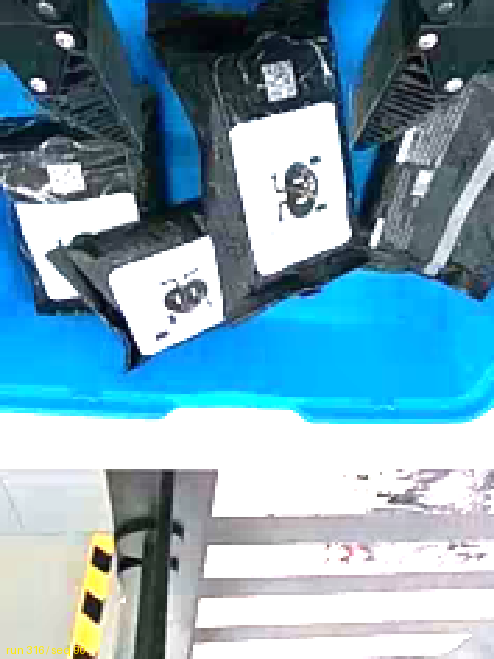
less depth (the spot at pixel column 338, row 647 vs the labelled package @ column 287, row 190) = the labelled package @ column 287, row 190
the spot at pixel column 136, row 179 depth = 0.21 m
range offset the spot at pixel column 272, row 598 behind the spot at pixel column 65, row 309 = 2.60 m
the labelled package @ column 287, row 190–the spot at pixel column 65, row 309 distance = 0.16 m
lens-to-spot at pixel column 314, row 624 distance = 3.27 m
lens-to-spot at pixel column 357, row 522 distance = 2.26 m
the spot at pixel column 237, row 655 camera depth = 3.61 m
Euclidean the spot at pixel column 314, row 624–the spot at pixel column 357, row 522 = 1.52 m
